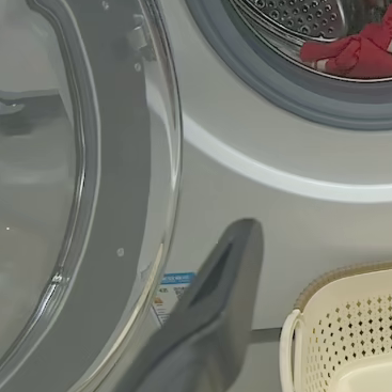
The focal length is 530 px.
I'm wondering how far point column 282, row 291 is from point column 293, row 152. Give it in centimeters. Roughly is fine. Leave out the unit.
18
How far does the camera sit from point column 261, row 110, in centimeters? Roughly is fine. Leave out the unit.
47
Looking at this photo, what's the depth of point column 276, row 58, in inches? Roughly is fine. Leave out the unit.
18
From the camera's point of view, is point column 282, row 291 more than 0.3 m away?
yes
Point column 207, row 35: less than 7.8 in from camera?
no
